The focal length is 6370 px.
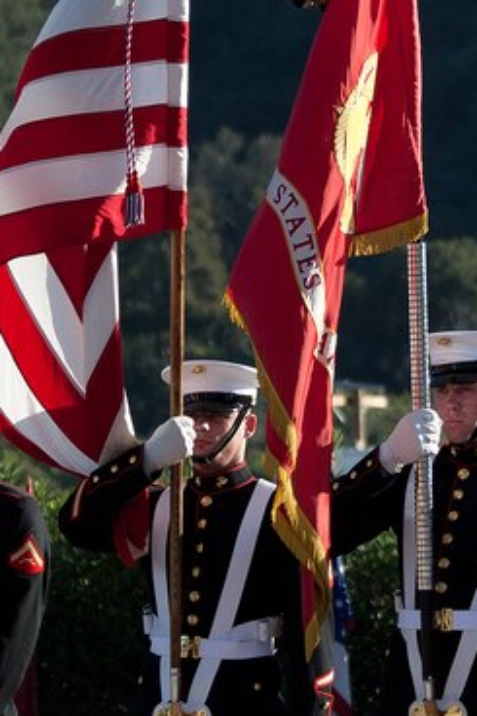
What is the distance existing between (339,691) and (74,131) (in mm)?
10520

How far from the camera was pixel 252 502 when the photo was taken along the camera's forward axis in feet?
50.0

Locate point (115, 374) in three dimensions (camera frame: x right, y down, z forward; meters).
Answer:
(-0.30, 0.04, 15.80)

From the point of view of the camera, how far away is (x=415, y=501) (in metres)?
15.1

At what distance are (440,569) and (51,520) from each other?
13879 mm

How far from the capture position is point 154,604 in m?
15.2

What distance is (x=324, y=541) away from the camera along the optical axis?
1486 centimetres

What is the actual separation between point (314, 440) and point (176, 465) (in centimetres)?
67

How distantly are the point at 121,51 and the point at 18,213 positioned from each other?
562mm

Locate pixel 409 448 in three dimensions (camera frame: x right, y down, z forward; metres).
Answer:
(0.40, 0.21, 14.73)

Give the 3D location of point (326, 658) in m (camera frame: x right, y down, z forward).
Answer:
(0.21, 0.71, 15.01)

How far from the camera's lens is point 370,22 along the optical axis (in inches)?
621

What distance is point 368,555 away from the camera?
28.3 meters

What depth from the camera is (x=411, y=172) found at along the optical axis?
15.5 metres

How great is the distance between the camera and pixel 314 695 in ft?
48.6

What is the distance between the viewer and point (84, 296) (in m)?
16.1

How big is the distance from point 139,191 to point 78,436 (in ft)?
2.03

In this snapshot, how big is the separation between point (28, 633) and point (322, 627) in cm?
70
